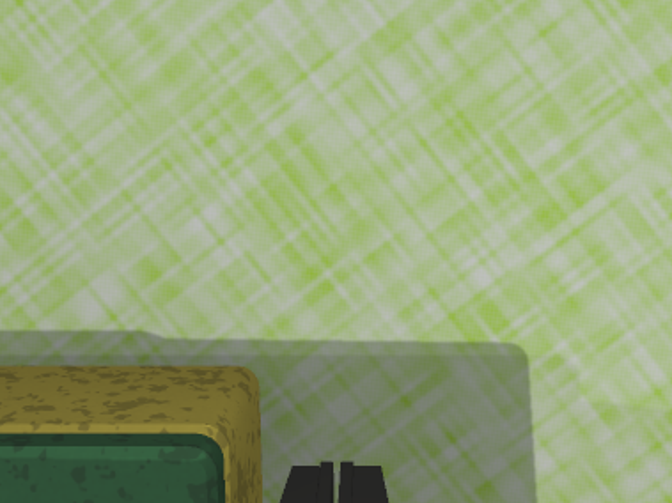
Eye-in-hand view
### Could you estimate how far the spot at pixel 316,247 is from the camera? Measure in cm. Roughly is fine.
15

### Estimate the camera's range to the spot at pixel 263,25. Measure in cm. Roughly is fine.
14

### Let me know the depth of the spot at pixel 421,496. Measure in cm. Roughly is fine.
15

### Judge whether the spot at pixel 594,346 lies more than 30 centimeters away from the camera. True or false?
False

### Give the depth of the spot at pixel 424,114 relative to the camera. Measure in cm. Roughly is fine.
14

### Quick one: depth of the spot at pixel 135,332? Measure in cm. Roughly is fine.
15

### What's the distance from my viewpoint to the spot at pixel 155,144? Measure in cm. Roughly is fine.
14

